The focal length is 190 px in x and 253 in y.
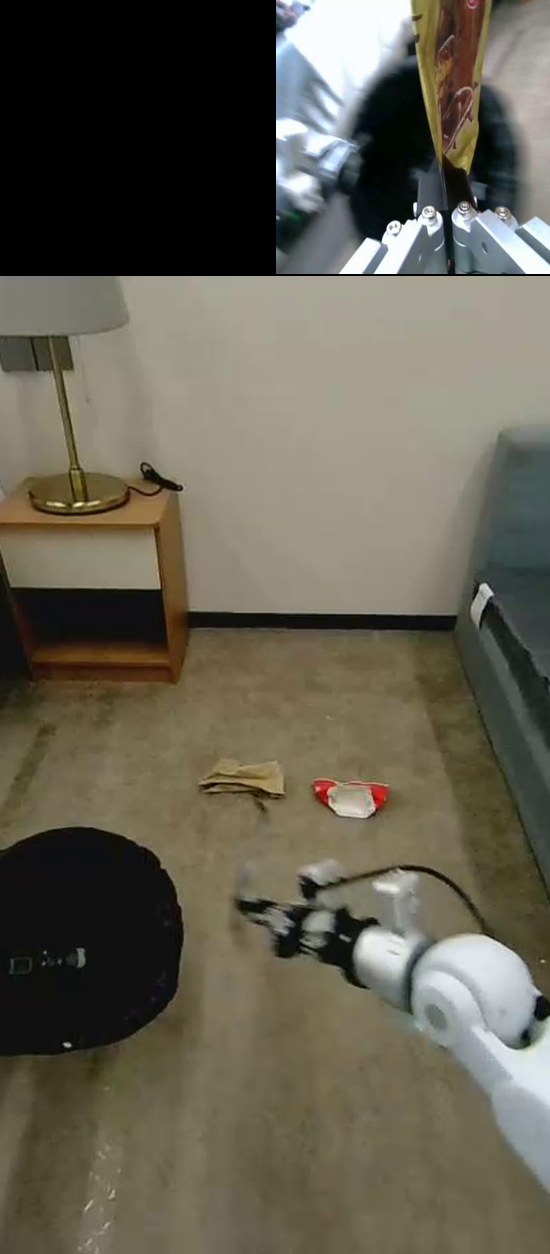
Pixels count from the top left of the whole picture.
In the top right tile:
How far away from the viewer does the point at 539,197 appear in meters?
0.433

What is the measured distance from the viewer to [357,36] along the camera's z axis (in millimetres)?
612

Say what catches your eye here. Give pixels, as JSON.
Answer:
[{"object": "yellow-brown snack wrapper", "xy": [454, 79]}, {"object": "bin", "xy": [394, 151]}]

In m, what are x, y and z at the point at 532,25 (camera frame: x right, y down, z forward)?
(0.561, -0.392, 0.814)

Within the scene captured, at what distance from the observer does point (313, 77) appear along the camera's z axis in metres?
0.571

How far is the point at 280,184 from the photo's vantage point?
245 mm

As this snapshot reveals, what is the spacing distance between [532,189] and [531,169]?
0.049 m

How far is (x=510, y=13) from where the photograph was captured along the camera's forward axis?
100.8cm

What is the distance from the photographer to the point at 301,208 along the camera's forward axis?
0.253m

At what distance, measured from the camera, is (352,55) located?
61.0 centimetres

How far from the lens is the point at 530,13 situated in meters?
0.882

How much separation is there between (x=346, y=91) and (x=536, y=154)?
1.935 feet

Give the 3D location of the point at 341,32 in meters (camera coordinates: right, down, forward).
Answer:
(-0.220, -0.246, 0.597)

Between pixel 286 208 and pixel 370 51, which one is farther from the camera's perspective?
pixel 370 51

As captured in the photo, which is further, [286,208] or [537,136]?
[537,136]

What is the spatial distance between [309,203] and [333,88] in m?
0.393

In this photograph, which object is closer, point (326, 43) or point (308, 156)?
point (308, 156)
